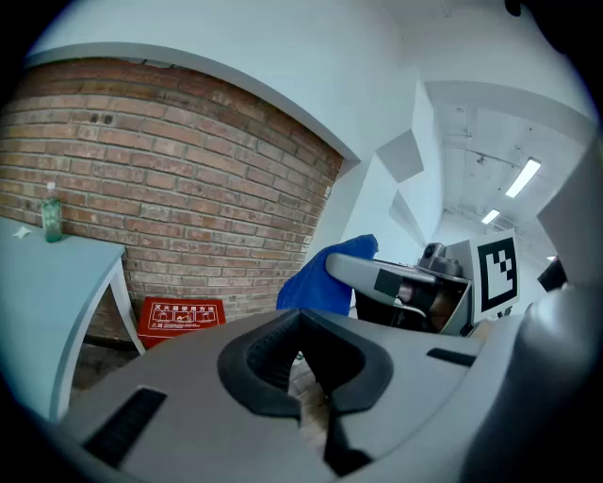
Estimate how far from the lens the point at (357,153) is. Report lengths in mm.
638 mm

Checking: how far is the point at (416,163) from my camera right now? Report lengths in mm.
677 mm

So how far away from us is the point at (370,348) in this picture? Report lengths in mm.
52 mm

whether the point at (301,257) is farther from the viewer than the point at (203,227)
yes

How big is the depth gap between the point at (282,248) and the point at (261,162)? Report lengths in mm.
245 mm

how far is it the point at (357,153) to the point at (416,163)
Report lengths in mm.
430 mm

